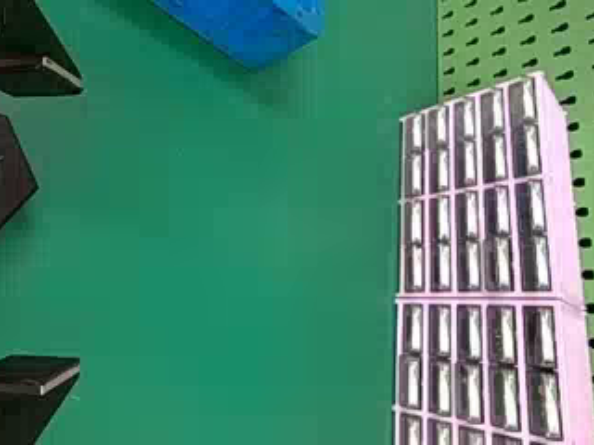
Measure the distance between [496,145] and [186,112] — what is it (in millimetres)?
457

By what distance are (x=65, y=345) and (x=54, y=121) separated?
7.09 inches

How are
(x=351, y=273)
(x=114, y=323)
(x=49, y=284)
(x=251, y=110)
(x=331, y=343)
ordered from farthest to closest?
(x=351, y=273), (x=331, y=343), (x=251, y=110), (x=114, y=323), (x=49, y=284)

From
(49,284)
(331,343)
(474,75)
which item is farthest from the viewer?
(474,75)

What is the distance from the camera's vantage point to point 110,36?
1.173 ft

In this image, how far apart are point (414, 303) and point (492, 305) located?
0.113m

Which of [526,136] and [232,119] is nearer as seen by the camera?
[232,119]

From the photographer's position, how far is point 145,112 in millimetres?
374

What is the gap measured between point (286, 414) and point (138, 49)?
1.388 ft

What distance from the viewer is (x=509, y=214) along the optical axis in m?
0.579

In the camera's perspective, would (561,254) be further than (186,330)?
Yes

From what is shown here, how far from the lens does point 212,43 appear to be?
0.438m

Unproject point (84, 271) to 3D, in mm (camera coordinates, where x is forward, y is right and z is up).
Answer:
(315, -174, -40)

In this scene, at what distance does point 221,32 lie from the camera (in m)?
0.425

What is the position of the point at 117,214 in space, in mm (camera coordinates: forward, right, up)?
(341, -158, 7)

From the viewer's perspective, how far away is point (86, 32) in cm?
34.0

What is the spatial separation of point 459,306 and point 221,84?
445mm

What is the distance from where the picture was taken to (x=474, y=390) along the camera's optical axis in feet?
1.788

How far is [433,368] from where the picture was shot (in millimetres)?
588

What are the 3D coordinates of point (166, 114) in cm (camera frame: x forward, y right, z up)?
(39.1, -13.1, 10.8)

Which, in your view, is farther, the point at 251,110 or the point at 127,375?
the point at 251,110

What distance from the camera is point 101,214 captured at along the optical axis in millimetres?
331

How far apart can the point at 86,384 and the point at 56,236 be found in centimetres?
12.1
